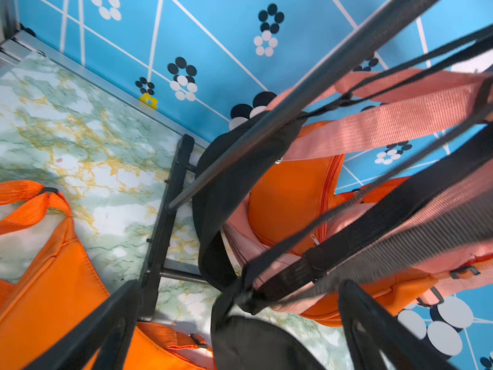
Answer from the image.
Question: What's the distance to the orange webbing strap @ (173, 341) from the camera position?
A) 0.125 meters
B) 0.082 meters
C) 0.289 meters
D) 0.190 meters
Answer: C

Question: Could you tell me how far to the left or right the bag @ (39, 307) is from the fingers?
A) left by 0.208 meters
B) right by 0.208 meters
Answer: A

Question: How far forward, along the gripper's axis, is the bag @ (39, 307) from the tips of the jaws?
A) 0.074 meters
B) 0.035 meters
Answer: A

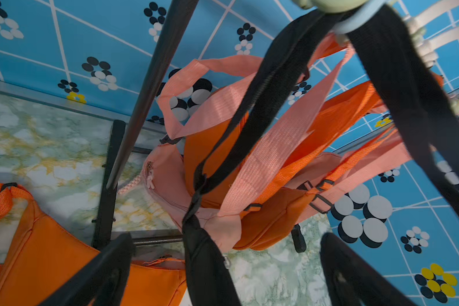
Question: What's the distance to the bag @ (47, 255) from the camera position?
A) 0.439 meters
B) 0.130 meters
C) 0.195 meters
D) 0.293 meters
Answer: D

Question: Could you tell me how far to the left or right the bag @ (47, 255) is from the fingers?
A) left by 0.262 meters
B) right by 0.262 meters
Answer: A

